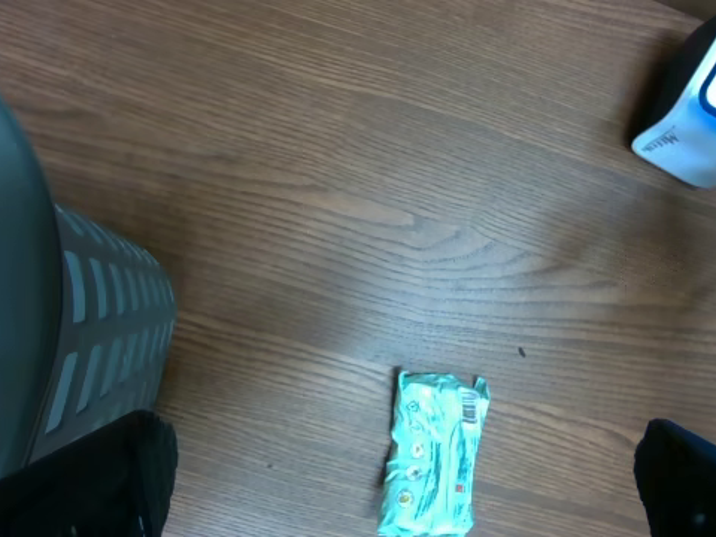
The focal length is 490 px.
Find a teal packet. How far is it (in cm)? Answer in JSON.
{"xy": [439, 404], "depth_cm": 37.1}
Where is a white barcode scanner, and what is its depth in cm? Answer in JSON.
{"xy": [707, 140], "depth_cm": 36.9}
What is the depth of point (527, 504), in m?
0.404
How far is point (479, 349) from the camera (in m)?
0.402
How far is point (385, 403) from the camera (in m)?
0.388
